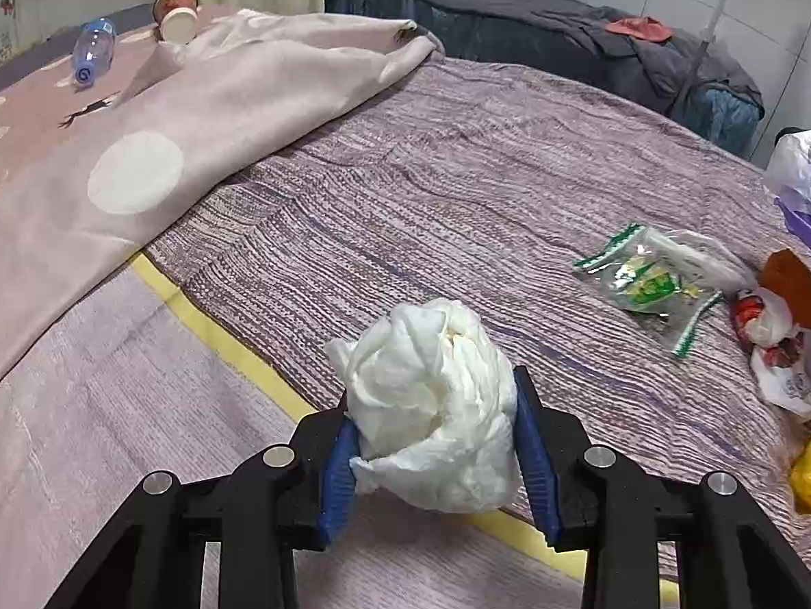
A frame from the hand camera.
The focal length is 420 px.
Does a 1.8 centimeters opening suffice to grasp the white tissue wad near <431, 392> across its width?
no
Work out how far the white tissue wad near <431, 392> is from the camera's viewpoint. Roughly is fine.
4 inches
